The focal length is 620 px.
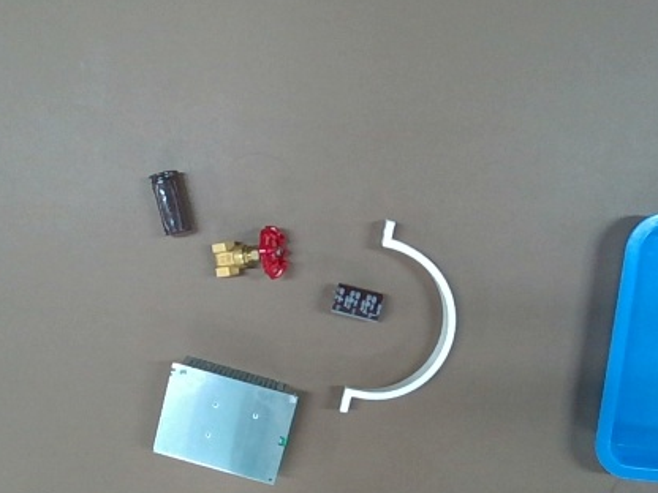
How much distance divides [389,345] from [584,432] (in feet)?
0.722

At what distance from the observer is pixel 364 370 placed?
2.079ft

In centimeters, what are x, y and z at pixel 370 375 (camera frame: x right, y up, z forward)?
(4.3, -13.4, 63.4)

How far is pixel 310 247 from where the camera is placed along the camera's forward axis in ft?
2.056

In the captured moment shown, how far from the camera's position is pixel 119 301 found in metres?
0.627

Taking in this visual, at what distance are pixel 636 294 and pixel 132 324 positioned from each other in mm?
513

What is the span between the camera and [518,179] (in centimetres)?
62.5

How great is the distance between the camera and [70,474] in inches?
25.03

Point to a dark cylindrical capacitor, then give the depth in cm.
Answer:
[171, 203], 59.7 cm

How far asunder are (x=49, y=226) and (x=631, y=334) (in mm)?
604

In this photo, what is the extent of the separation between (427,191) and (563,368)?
0.228m

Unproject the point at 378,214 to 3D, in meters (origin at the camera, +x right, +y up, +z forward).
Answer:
(0.049, 0.031, 0.625)

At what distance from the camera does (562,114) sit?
622mm

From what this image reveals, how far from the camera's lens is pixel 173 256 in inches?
24.63

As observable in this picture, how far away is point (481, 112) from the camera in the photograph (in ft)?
2.039
